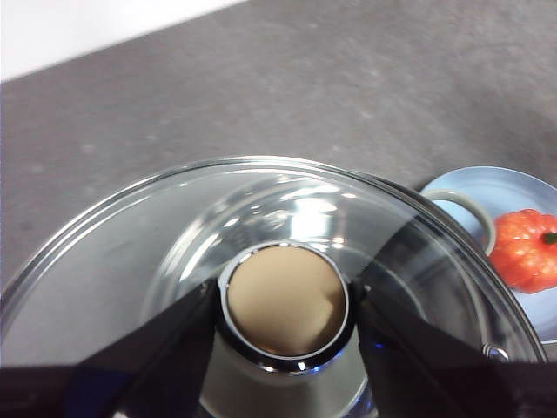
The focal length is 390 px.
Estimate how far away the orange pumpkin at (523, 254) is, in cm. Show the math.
True size ≈ 8.0 cm
Edges: (523, 210), (523, 292)
Size in the image = 292 - 210 = 82 px
Depth = focal length × true size / size in the image = 390 × 8.0 / 82 = 38.0 cm
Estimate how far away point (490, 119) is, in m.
0.543
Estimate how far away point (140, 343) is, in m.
0.088
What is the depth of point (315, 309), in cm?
11.7
